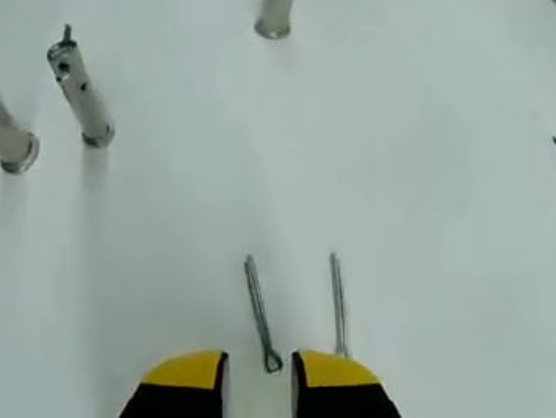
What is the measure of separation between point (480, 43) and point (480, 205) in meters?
0.205

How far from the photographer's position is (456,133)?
7.98 inches

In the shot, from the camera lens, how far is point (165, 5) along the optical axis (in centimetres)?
20.6

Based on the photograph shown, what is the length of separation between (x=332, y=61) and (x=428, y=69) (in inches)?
3.27

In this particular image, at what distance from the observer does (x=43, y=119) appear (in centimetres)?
15.4

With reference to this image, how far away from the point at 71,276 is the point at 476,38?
1.294ft

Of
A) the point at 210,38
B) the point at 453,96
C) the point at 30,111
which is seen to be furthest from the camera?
the point at 453,96

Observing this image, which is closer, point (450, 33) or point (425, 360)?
point (425, 360)

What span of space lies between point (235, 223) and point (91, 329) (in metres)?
0.082

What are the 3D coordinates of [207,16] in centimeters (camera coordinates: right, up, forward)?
(-4.7, 13.7, 20.6)

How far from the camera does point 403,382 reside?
13.6cm

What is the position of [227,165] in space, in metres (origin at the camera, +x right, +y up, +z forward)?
(-0.024, 0.022, 0.163)

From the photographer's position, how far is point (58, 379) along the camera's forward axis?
10.9 centimetres

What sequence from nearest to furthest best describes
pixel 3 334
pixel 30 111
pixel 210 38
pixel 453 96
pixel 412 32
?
1. pixel 3 334
2. pixel 30 111
3. pixel 210 38
4. pixel 453 96
5. pixel 412 32

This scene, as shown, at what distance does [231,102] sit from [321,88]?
5.7 centimetres

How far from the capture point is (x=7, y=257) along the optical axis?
12.3 centimetres

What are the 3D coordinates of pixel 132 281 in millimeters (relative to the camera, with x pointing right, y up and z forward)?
(-63, -32, 133)

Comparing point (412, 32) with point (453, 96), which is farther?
point (412, 32)

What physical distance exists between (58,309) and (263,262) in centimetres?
9.7

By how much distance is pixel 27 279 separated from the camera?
122 mm

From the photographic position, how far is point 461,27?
0.890 ft

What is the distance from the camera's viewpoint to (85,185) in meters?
0.145

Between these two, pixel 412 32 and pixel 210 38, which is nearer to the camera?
pixel 210 38
